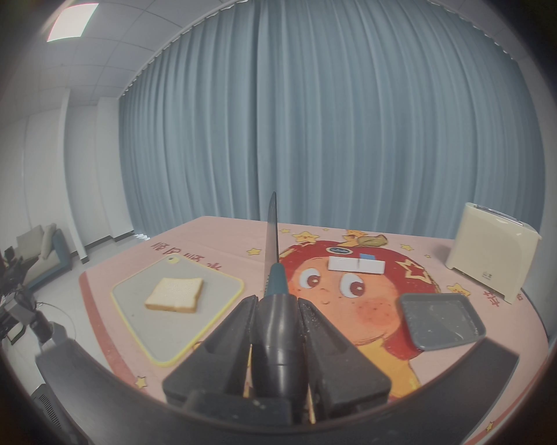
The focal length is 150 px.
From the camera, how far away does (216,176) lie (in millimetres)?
1237

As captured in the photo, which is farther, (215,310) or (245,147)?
(245,147)

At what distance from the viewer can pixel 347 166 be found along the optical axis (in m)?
0.873

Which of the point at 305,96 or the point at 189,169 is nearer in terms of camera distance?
the point at 305,96

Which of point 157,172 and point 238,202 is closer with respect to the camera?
point 238,202

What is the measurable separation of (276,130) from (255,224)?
74.9cm

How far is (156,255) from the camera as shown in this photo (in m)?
0.354

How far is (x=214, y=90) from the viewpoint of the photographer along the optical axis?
0.964 m

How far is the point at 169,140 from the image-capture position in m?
1.302

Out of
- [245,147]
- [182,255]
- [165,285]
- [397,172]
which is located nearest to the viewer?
[165,285]

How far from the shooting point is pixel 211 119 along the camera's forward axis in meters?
1.063

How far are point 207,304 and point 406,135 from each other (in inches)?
47.82

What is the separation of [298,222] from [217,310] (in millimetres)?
948

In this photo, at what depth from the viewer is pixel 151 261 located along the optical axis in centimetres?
32.2

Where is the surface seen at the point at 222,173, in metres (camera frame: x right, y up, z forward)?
(-0.481, 0.419, 1.204)

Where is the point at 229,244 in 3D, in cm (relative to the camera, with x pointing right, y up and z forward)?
(-14.4, -6.5, 42.0)

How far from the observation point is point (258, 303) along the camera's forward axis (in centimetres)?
7.8

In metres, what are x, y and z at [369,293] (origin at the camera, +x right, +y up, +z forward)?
(0.160, -0.126, 0.226)

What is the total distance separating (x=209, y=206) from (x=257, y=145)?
775 millimetres

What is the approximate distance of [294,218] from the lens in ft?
3.630

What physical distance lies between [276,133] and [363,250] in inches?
37.27

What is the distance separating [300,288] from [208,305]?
160 mm

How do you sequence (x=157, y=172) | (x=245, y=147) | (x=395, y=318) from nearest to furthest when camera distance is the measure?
(x=395, y=318)
(x=245, y=147)
(x=157, y=172)
